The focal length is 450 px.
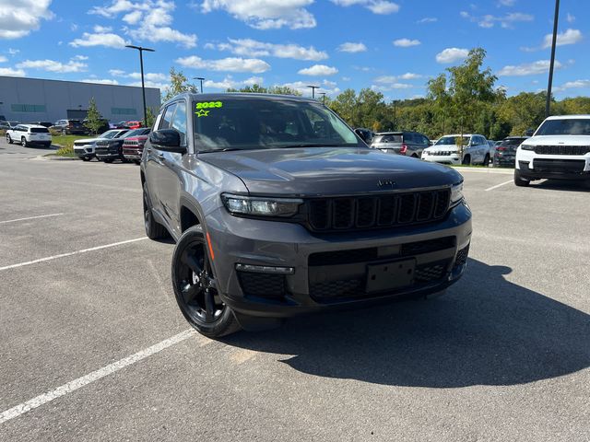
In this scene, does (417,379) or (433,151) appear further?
(433,151)

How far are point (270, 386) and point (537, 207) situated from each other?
7626 mm

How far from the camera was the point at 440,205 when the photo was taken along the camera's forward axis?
120 inches

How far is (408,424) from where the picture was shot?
7.58ft

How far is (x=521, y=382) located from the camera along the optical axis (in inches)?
105

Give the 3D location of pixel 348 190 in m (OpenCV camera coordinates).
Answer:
(0.31, -0.18, 2.65)

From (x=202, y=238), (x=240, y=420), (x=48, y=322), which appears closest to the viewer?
(x=240, y=420)

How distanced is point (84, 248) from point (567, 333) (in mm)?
5466

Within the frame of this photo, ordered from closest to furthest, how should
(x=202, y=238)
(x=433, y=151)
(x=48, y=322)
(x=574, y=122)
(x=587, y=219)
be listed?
(x=202, y=238) → (x=48, y=322) → (x=587, y=219) → (x=574, y=122) → (x=433, y=151)

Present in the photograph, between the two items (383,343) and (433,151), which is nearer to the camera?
(383,343)

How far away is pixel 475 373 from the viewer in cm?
276

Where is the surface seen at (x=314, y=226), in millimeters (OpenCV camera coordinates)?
(114, 35, 2625)

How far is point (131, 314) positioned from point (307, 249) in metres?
1.97

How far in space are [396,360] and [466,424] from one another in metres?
0.67

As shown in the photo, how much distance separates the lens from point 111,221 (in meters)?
7.77

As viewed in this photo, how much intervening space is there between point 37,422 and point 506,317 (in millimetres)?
3238

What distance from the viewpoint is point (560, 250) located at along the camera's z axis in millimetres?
5547

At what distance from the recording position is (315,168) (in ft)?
9.43

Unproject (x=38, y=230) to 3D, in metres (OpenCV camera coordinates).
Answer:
(-4.05, 0.15, 7.17)

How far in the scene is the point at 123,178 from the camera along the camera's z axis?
1545 centimetres

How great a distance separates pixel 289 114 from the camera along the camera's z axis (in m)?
4.27

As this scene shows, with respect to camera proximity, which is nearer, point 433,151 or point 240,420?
point 240,420

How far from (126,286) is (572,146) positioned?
968 centimetres
